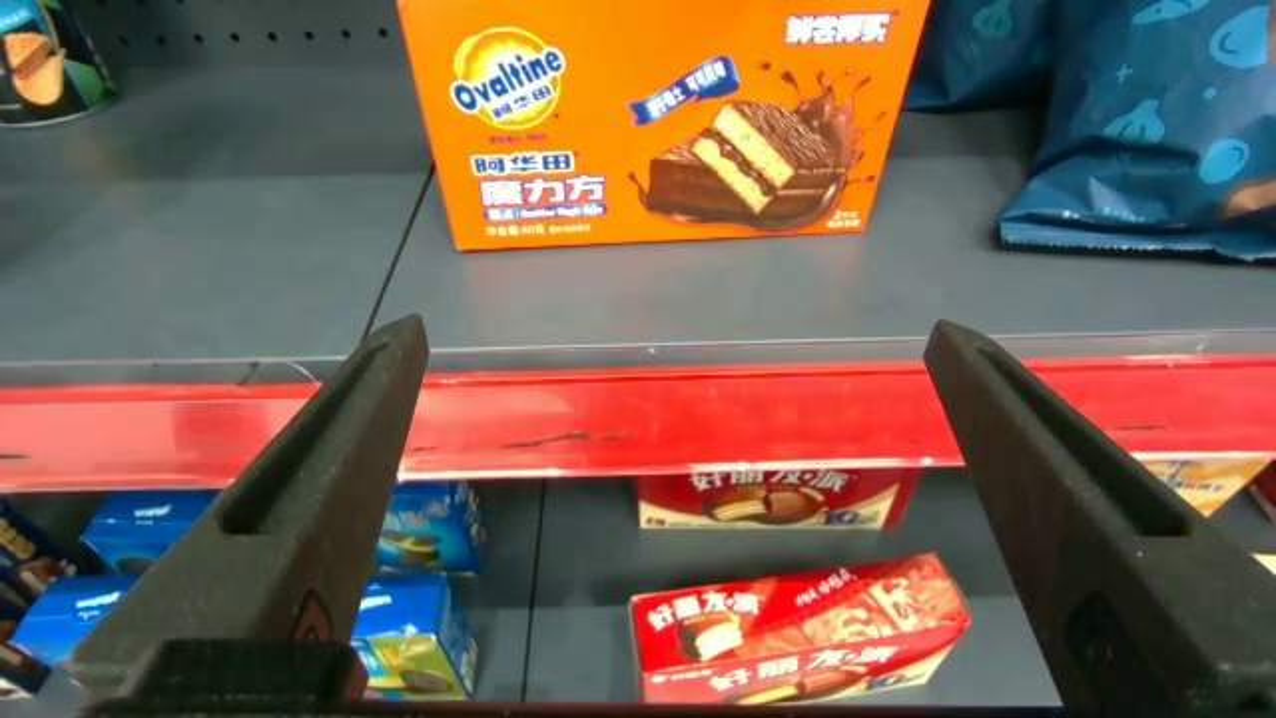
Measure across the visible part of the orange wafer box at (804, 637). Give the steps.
Actual size: about 24.7 cm
Edge pixels: (639, 661), (967, 614)
Size in pixels = sqrt((967 - 639)^2 + (661 - 614)^2) = 331 px
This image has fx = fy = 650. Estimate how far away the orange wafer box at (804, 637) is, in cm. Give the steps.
Distance = focal length * actual size / size in pixels = 650 * 24.7 / 331 = 48.5 cm
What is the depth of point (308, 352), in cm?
23.9
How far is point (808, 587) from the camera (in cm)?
49.4
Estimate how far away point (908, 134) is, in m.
0.350
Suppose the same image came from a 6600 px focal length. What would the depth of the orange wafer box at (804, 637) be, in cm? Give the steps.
Distance = focal length * actual size / size in pixels = 6600 * 24.7 / 331 = 492.5 cm
